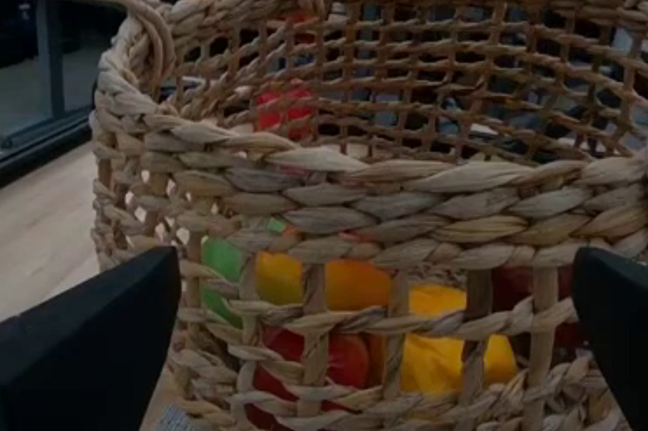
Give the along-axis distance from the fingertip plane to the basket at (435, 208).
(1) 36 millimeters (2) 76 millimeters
1
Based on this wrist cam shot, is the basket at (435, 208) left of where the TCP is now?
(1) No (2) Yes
1
